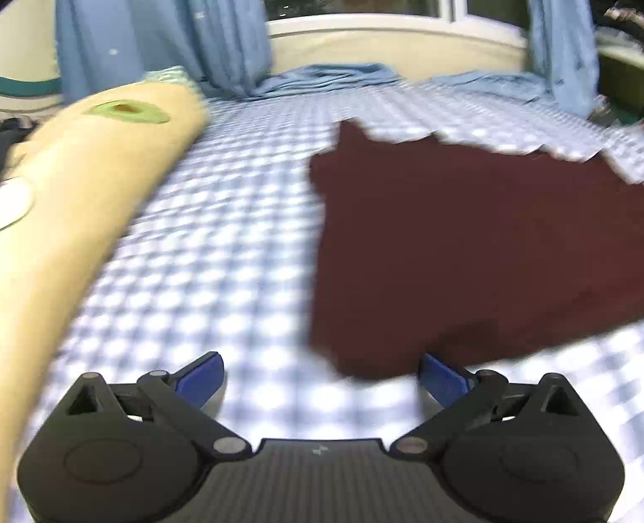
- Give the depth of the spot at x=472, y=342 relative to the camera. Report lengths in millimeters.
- 144 millimeters
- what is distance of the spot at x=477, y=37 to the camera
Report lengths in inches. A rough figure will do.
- 37 inches
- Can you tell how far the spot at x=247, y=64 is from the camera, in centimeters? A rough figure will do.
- 87 centimeters
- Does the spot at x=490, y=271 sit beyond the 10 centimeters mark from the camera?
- yes
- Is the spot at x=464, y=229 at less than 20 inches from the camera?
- yes
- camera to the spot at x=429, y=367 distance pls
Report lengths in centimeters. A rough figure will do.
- 12 centimeters
